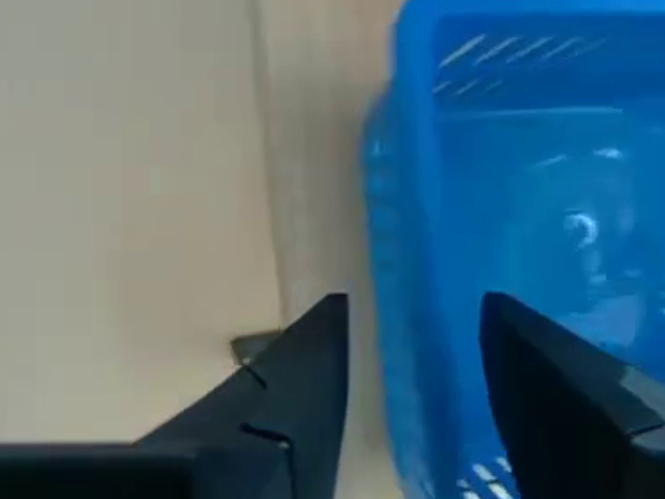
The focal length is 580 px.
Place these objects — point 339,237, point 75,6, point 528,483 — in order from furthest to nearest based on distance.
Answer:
point 339,237
point 75,6
point 528,483

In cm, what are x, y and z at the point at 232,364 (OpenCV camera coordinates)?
(-4.6, 5.3, 27.7)

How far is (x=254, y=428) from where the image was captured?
2.42 inches

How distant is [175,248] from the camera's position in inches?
10.40

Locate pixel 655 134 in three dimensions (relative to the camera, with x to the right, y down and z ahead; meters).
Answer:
(0.159, -0.056, 0.271)

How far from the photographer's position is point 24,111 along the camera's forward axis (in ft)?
0.791

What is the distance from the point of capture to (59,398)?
257mm

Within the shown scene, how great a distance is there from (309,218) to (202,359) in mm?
81

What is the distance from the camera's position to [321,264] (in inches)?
11.22

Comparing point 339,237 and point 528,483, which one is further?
point 339,237

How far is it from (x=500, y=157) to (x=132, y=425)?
20.2cm

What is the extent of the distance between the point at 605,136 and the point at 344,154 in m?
0.125

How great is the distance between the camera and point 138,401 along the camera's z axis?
26.7 cm

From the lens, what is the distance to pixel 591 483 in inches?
2.64

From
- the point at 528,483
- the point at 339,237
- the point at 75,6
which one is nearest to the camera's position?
the point at 528,483

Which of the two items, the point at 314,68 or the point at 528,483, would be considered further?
the point at 314,68

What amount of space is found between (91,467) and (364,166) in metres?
0.253

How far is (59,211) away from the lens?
24.9cm

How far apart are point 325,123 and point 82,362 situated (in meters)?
0.151

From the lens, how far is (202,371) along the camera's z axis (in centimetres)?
27.4

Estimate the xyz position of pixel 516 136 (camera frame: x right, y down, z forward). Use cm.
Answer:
(8.2, -5.1, 25.3)

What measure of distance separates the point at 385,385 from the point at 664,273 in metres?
0.152
